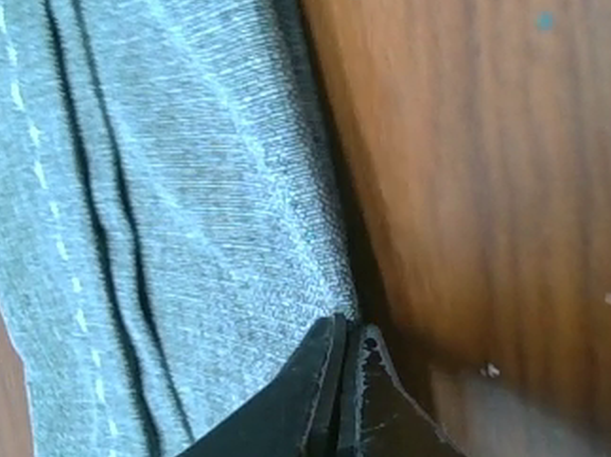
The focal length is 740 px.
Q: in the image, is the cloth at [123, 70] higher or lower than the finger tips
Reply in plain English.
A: In the image, the cloth at [123, 70] appears higher than the finger tips.
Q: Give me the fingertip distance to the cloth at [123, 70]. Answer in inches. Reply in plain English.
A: The Euclidean distance from the gripper fingertips to the cloth is 3.8 inches.
